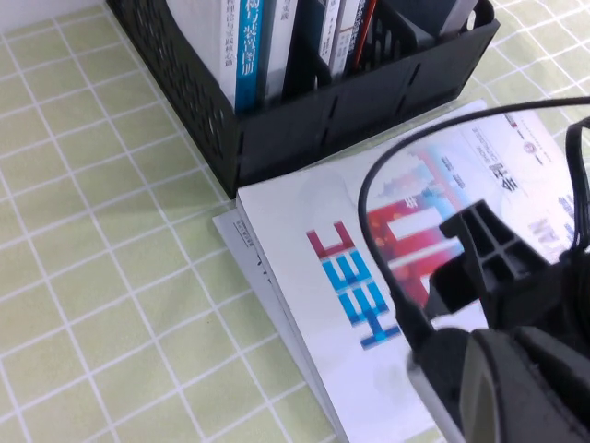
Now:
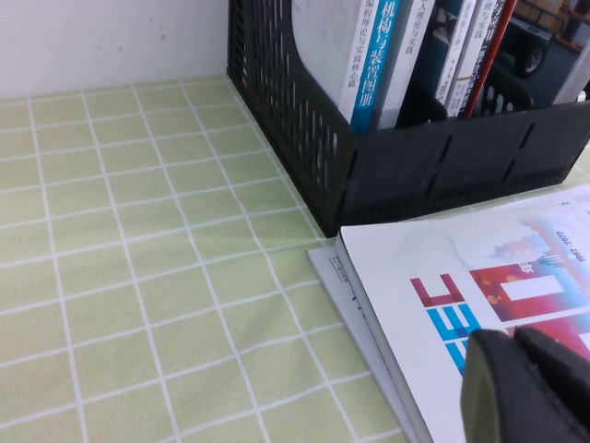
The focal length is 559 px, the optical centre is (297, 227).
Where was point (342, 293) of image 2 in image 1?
[248, 259]
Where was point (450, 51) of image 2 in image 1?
[327, 11]
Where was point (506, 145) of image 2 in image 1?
[394, 87]
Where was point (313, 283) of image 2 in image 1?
[221, 252]
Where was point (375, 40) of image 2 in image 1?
[245, 17]
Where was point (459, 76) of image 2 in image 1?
[341, 27]
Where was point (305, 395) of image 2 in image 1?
[221, 367]
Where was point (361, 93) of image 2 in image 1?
[242, 64]
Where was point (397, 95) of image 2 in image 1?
[280, 57]
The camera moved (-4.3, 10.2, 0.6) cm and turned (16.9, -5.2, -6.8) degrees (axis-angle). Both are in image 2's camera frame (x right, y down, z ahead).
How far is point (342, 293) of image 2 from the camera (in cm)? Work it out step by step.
Same point in image 1: (248, 259)
Lens distortion: small
Without the rotation = (248, 259) rotated by (-16.9, 5.2, 6.8) degrees = (284, 428)
Shift in y = 428 - 293 = 135 px
Pixels from centre = 428 - 227 = 201 px
Depth = (focal length * move down - pixels from centre * move ahead) / shift = (559 * 10.2 - 201 * 0.6) / 135 = (5701.8 - 120.6) / 135 = 5581.2 / 135 = 41.3 cm
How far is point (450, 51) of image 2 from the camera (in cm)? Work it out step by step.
Same point in image 1: (327, 11)
Lens distortion: small
Without the rotation = (327, 11) rotated by (-16.9, 5.2, 6.8) degrees = (390, 192)
Shift in y = 192 - 51 = 141 px
Pixels from centre = 192 - 227 = -35 px
Depth = (focal length * move down - pixels from centre * move ahead) / shift = (559 * 10.2 - (-35) * 0.6) / 141 = (5701.8 - (-21)) / 141 = 5722.8 / 141 = 40.6 cm
